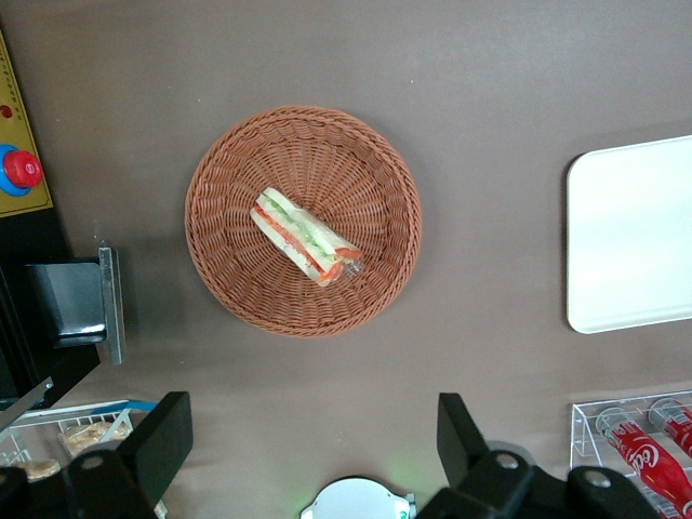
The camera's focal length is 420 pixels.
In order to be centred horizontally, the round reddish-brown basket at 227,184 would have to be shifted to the right.
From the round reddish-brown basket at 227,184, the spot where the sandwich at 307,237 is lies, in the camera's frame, 10.9 cm to the right, 7.2 cm down and 6.1 cm back.
